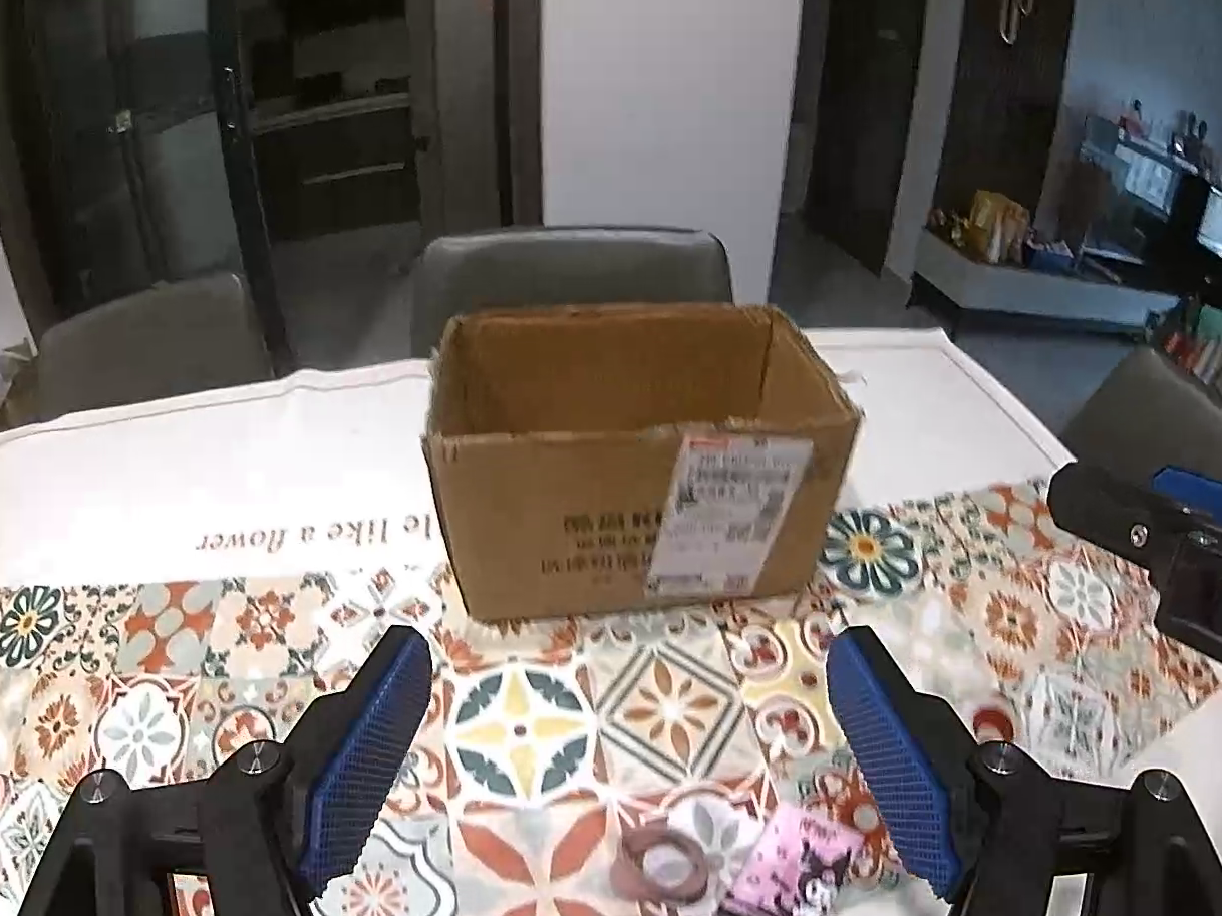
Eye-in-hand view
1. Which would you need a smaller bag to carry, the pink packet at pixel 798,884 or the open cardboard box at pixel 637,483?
The pink packet
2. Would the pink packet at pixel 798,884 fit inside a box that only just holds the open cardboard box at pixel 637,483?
Yes
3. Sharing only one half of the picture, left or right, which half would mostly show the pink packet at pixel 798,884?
Right
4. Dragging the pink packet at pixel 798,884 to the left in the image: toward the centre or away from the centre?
Toward the centre
